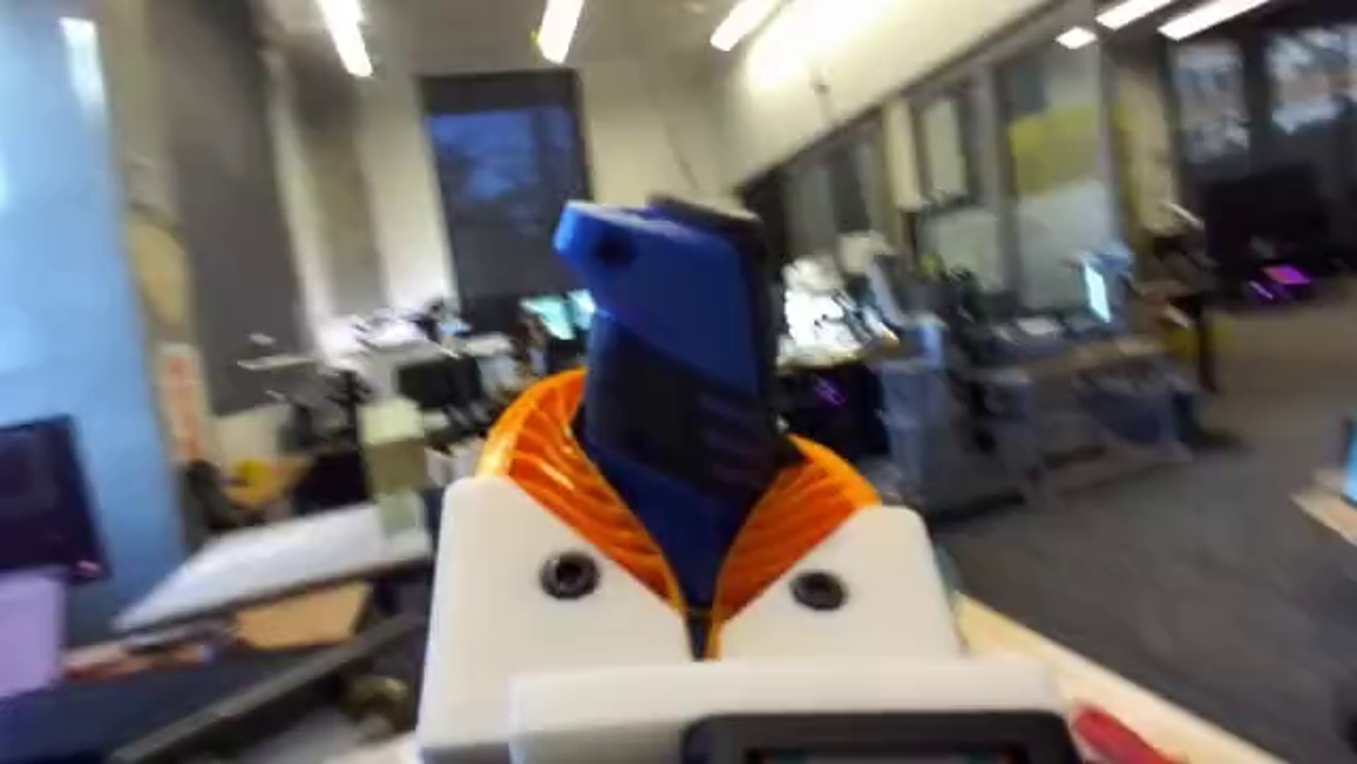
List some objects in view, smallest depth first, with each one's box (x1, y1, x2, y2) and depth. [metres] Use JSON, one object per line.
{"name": "black computer monitor", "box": [0, 418, 106, 581], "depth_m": 1.620}
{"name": "white table", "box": [114, 505, 433, 632], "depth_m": 2.313}
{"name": "black computer monitor", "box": [1081, 261, 1115, 323], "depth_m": 4.548}
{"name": "black computer monitor", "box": [396, 357, 458, 412], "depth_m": 4.677}
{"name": "black computer monitor", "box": [458, 297, 522, 335], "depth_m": 5.858}

